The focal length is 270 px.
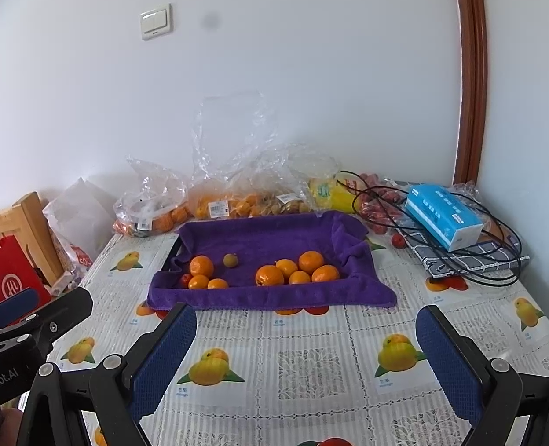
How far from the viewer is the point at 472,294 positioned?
1.119 feet

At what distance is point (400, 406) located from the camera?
0.227 metres

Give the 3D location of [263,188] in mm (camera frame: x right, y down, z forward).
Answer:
(-25, -77, 604)

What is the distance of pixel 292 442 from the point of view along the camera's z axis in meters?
0.217

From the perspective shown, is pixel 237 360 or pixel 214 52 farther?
pixel 214 52

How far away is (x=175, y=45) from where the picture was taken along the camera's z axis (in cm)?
53.8

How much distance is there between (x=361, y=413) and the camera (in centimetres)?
23.2

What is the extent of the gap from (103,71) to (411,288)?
2.953ft

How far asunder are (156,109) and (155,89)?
0.186ft

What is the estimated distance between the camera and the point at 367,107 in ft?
1.968

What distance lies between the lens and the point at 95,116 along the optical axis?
62.9 centimetres

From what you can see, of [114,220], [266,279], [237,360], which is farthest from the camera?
[114,220]

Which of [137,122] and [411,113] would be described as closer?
[411,113]

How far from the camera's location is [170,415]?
0.250 meters

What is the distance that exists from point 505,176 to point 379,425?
1.993 feet

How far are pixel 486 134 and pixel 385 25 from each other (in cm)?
38.2

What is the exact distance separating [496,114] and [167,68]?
32.63 inches

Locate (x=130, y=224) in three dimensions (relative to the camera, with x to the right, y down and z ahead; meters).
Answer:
(-0.346, 0.003, 0.583)

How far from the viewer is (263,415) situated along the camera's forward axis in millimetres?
248

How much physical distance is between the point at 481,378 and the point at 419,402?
0.830ft

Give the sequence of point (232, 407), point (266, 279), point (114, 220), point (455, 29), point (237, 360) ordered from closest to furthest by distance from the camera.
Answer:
point (232, 407) → point (237, 360) → point (266, 279) → point (455, 29) → point (114, 220)

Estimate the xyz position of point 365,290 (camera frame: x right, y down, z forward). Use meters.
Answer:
(0.131, 0.098, 0.372)
